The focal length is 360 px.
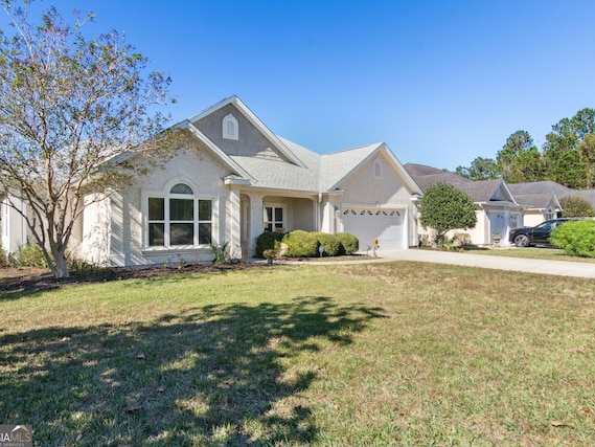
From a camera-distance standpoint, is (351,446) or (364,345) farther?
(364,345)

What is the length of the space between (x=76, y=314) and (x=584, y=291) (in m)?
11.0

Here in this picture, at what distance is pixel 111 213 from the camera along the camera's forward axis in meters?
11.8

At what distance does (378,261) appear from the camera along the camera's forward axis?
1480 centimetres

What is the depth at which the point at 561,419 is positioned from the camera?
308cm

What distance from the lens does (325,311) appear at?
6.68 m

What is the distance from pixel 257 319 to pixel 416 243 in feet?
58.7

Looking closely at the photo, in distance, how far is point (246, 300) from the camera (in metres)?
7.57

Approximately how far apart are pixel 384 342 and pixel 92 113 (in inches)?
372

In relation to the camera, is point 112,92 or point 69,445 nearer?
point 69,445

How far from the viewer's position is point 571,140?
55.1 meters

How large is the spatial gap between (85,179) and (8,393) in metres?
8.55

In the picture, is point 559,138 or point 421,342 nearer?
point 421,342

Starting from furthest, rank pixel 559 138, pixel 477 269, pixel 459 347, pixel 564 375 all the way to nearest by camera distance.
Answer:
1. pixel 559 138
2. pixel 477 269
3. pixel 459 347
4. pixel 564 375

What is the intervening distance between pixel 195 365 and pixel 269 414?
4.58 ft

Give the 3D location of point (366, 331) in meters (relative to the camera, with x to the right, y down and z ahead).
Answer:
(1.04, 1.63, 5.46)

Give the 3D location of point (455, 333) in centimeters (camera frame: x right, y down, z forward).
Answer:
(237, 165, 540)

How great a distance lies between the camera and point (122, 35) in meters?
9.75

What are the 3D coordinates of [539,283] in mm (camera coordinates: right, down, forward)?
(6523, 1610, 9717)

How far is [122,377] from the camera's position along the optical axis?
3.91 meters

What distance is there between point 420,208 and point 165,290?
17036 mm

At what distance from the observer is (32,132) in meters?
9.21

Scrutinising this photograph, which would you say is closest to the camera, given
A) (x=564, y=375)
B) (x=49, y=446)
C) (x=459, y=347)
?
(x=49, y=446)
